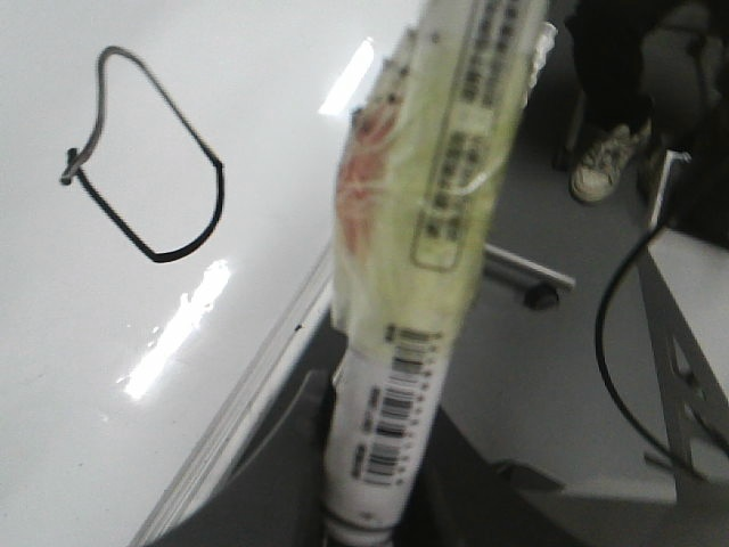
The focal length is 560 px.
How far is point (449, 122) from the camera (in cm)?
6.8
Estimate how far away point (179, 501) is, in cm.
23.3
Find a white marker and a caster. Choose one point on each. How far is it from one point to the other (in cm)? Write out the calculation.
White marker: pixel (387, 399), depth: about 7.5 cm
Caster: pixel (538, 299), depth: about 131.3 cm
Difference across the image: about 41.1 cm
Depth difference = 131.3 - 7.5 = 123.8 cm
Straight-line distance = sqrt(difference across the image^2 + depth difference^2) = sqrt(41.1^2 + 123.8^2) = 130.4 cm
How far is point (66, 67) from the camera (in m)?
0.24
